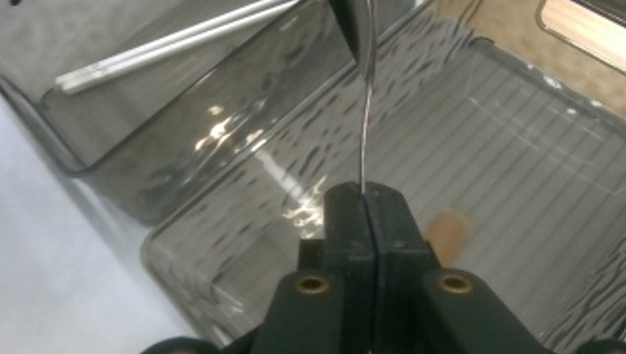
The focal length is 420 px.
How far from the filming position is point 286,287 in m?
0.07

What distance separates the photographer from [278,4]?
0.33 m

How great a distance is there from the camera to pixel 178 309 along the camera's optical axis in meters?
0.16

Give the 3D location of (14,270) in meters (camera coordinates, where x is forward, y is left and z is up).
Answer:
(0.256, 0.183, -0.058)

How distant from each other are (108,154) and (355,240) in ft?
0.51

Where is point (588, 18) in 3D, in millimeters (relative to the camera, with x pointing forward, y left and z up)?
(234, -157, 91)

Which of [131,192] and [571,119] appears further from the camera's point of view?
[571,119]

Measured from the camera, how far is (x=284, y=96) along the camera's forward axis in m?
0.27

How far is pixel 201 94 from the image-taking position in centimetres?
21.3

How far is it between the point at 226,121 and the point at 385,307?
7.36 inches

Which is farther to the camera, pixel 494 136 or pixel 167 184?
pixel 494 136

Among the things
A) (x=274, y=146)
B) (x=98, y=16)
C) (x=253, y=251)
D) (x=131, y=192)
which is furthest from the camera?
(x=98, y=16)

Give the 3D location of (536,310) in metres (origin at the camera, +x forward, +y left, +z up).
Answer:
(0.212, -0.117, -0.070)

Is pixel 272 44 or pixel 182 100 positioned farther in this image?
pixel 272 44

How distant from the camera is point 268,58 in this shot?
23.3 centimetres

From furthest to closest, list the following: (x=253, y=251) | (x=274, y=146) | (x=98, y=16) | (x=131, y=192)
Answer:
(x=98, y=16) > (x=253, y=251) > (x=131, y=192) > (x=274, y=146)

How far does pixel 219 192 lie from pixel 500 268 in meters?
0.15

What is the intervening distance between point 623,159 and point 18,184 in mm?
389

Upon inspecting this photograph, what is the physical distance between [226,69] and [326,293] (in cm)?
17.1

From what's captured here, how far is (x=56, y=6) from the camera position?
0.28 m

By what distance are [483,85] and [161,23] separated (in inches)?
9.86

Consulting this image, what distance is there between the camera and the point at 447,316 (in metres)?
0.06

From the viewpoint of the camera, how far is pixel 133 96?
307 millimetres
